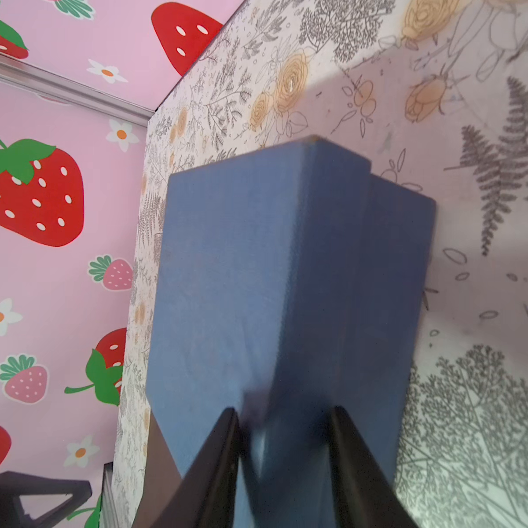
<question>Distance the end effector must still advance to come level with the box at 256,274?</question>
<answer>1.9 cm</answer>
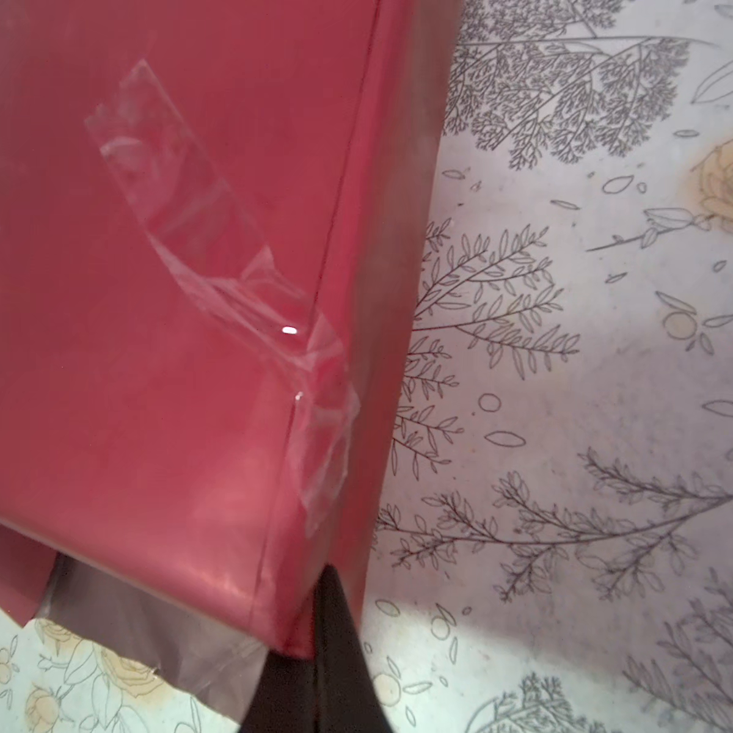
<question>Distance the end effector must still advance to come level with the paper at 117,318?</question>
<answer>2.4 cm</answer>
